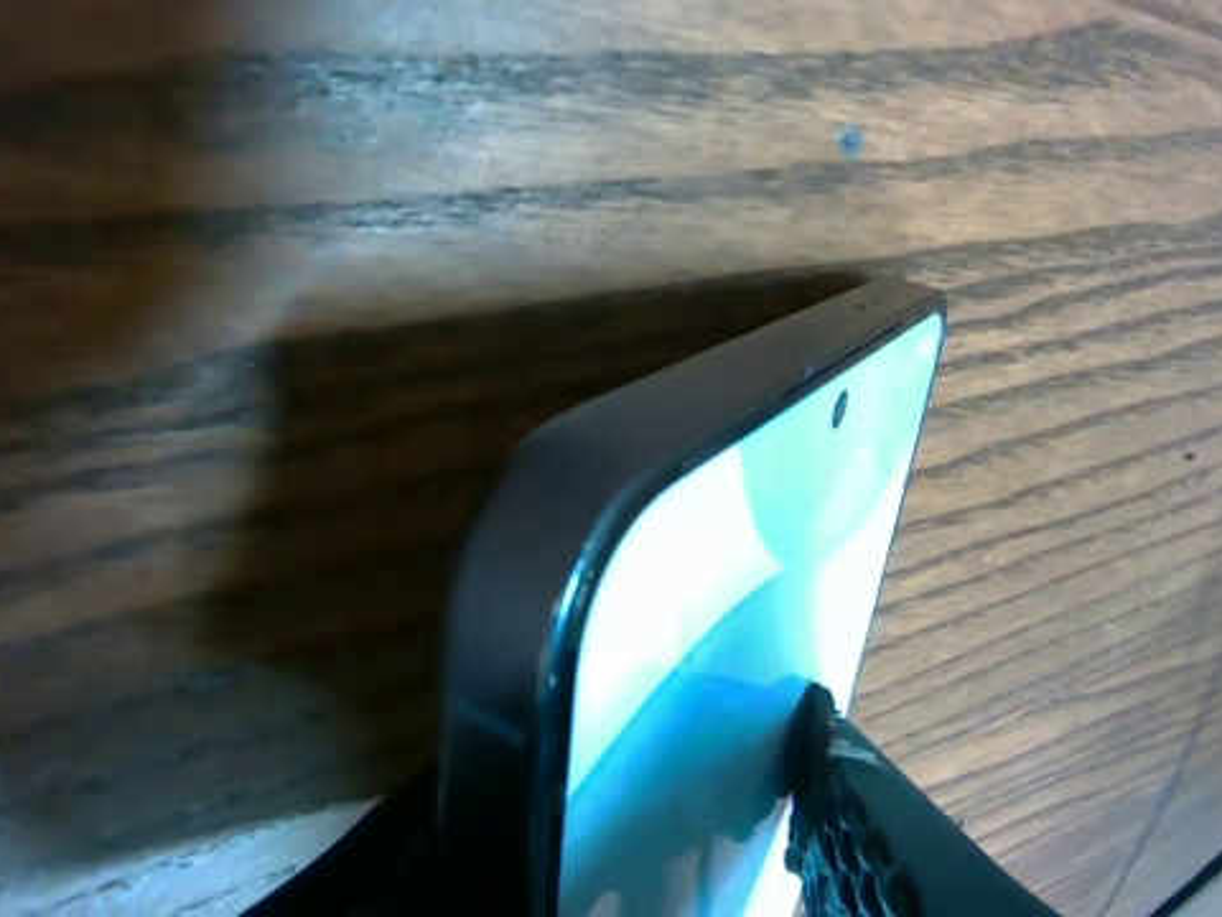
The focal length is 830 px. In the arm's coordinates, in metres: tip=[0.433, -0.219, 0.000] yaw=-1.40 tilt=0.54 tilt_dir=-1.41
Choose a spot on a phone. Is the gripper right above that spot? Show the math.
Phone: pixel (675, 551)
Going straight down, the gripper lands at: (655, 752)
Error right in the image ≈ -0.008 m (measured in the arm's xy plane; from this camera angle, the point appears right of the landing spot)
Error up in the image ≈ 0.039 m
Image right, in the arm's axes = (cos(yaw), sin(yaw)) = (cos(-1.40), sin(-1.40)) = (0.170, -0.985)
Image up, in the arm's axes = (-sin(yaw), cos(yaw)) = (0.985, 0.170)
Move = error right × image right + error up × image up = -0.008 × (0.170, -0.985) + 0.039 × (0.985, 0.170) = (0.037, 0.015) m
Goal = tip + move = (0.433, -0.219) + (0.037, 0.015) = (0.470, -0.204) m
Distance to move = √(0.037² + 0.015²) = 0.040 m
Lined up (within 0.02 m)? 0.040 ≥ 0.02, so no
